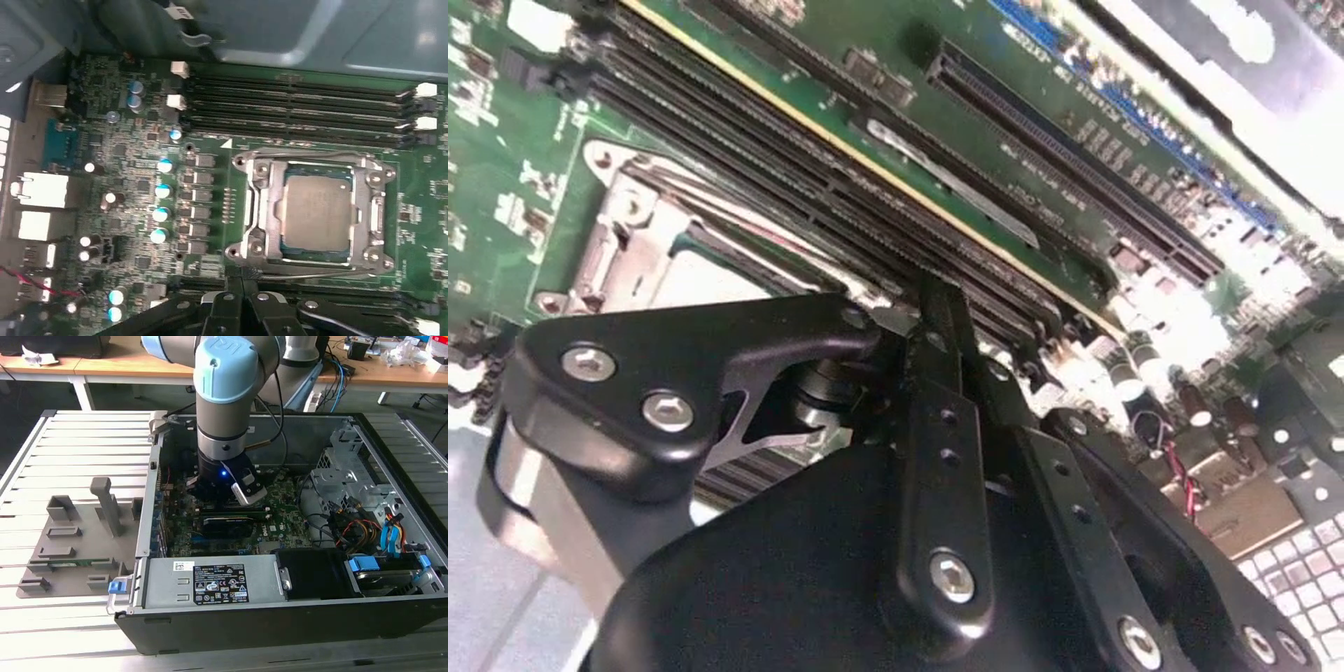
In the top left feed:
The capacitors at (x=162, y=188) are at a depth of 16 centimeters.
The estimated depth of the cpu at (x=316, y=212) from the camera is 16 centimeters.
The camera sees point (x=319, y=281) at a depth of 17 centimeters.
The picture puts point (x=420, y=303) at a depth of 15 centimeters.
The depth at the motherboard at (x=125, y=210) is 17 centimeters.
The distance from the camera to point (x=396, y=219) is 17 centimeters.
The camera is separated from point (x=202, y=140) by 18 centimeters.
Point (x=366, y=124) is at a depth of 18 centimeters.
